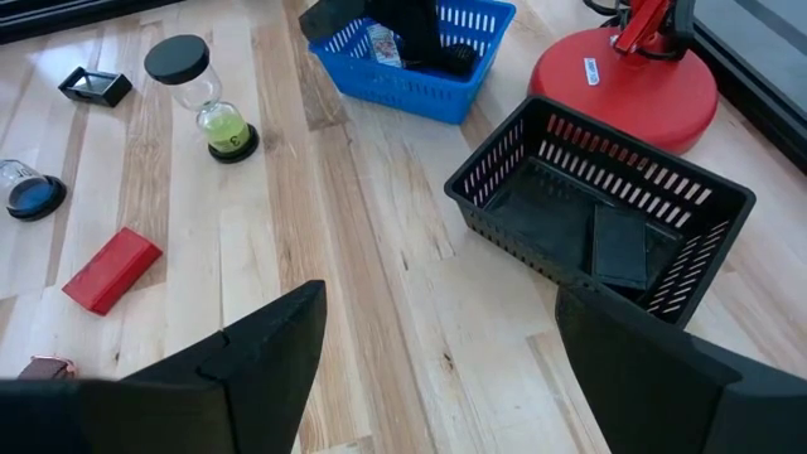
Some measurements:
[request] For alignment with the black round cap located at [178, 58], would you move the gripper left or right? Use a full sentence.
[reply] Measured against the claw, the black round cap located at [178, 58] lies left.
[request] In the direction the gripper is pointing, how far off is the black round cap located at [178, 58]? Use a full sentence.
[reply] The along-axis distance from the fingertips to the black round cap located at [178, 58] works out to 22.2 centimeters.
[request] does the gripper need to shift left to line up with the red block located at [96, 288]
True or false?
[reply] True
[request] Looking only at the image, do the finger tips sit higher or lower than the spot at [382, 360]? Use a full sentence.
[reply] The finger tips are higher in the image.
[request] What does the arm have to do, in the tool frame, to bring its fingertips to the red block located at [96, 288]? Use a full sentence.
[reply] Move the gripper 23.7 centimeters left, 9.0 centimeters down and 16.8 centimeters forward.
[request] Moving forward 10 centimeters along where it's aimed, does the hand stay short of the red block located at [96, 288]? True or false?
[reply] True
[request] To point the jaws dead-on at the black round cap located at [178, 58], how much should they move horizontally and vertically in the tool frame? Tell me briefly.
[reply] Go 17.4 centimeters left and 6.8 centimeters up.
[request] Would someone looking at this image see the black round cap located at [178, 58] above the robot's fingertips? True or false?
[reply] True.
